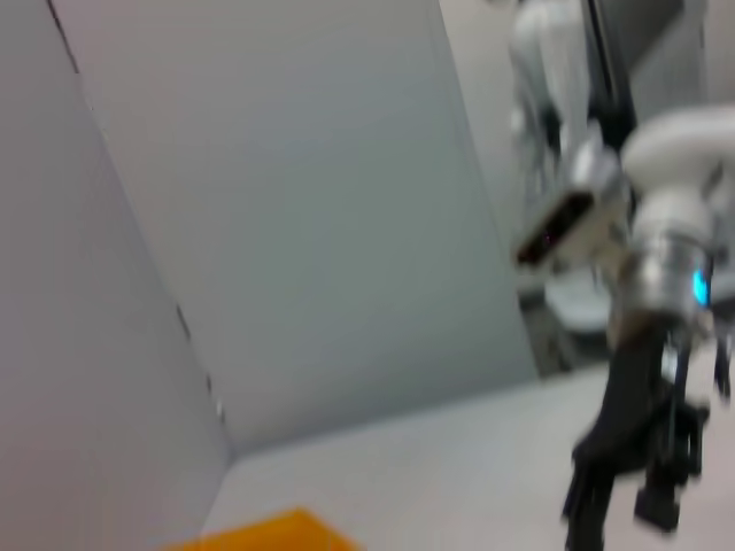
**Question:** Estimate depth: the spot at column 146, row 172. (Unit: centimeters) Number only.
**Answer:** 78

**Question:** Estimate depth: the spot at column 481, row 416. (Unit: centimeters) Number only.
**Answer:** 75

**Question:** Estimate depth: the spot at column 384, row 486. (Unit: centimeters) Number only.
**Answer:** 69

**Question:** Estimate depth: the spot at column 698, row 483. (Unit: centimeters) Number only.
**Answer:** 56

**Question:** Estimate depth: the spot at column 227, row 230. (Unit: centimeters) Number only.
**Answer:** 81

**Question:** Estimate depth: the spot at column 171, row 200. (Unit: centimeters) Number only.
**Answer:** 79

